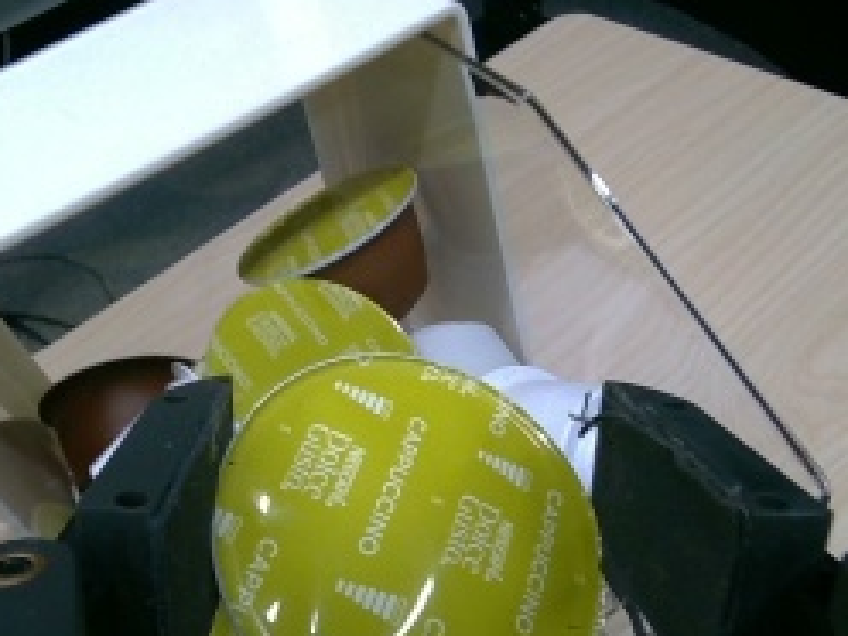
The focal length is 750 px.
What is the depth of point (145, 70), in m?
0.160
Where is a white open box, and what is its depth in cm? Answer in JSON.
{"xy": [128, 107], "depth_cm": 15.2}
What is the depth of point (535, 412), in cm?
15.2
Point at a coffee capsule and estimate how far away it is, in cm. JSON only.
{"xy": [408, 555], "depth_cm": 9.0}
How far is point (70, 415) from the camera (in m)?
0.204
